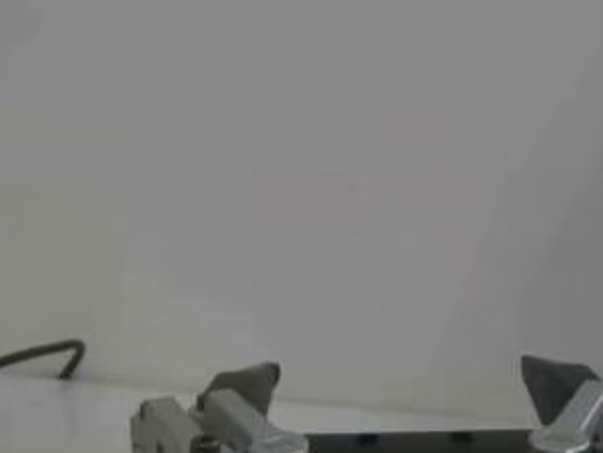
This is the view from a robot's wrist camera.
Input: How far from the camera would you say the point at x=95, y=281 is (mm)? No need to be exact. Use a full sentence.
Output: From where the picture was taken, the point at x=95, y=281 is about 555 millimeters away.
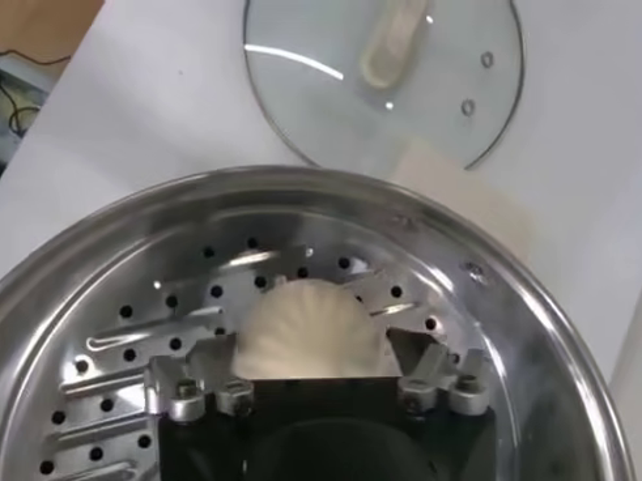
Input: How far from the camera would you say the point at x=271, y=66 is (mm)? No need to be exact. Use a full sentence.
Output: From where the picture was taken, the point at x=271, y=66 is about 405 millimeters away.
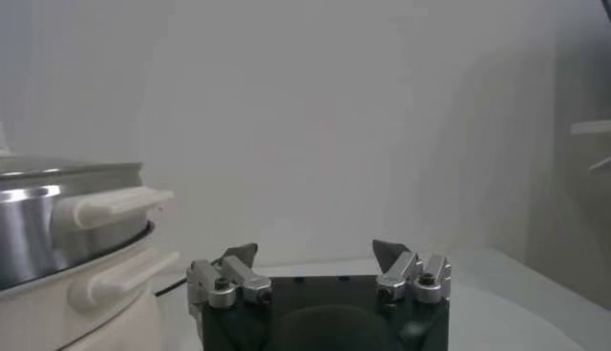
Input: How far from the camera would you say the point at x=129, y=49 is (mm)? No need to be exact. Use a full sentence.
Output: From where the picture was taken, the point at x=129, y=49 is about 547 millimeters away.
